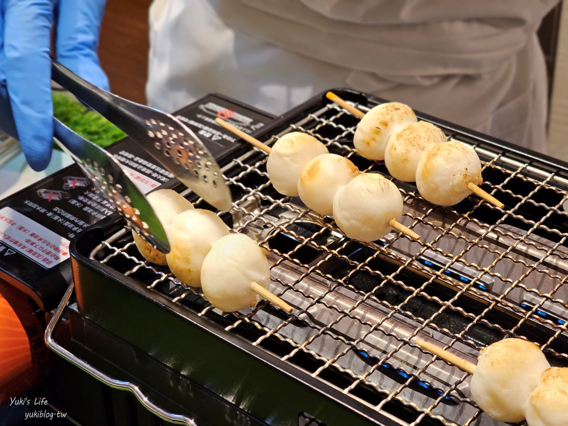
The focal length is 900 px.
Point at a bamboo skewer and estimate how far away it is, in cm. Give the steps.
Pixel: (267, 150)
Opposite edges: (214, 119), (419, 238)
Apparent size = sqrt((419 - 214)^2 + (238 - 119)^2) = 237 px
Physical size: about 14.1 cm
Depth = focal length * physical size / apparent size = 900 * 14.1 / 237 = 53.5 cm
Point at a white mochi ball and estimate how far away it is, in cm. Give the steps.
Pixel: (234, 272)
Opposite edges: (223, 310), (244, 234)
Apparent size = sqrt((244 - 223)^2 + (310 - 234)^2) = 79 px
Physical size: about 3.8 cm
Depth = focal length * physical size / apparent size = 900 * 3.8 / 79 = 43.3 cm
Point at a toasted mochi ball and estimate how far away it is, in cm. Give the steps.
Pixel: (507, 378)
Opposite edges: (489, 414), (524, 340)
Apparent size = sqrt((524 - 489)^2 + (414 - 340)^2) = 82 px
Physical size: about 3.6 cm
Depth = focal length * physical size / apparent size = 900 * 3.6 / 82 = 39.5 cm
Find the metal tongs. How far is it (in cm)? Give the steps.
Pixel: (152, 141)
Opposite edges: (51, 76), (225, 211)
Apparent size = sqrt((225 - 51)^2 + (211 - 76)^2) = 220 px
Physical size: about 11.2 cm
Depth = focal length * physical size / apparent size = 900 * 11.2 / 220 = 45.8 cm
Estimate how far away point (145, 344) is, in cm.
44.6
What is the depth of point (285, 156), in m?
0.509
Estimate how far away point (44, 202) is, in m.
0.557
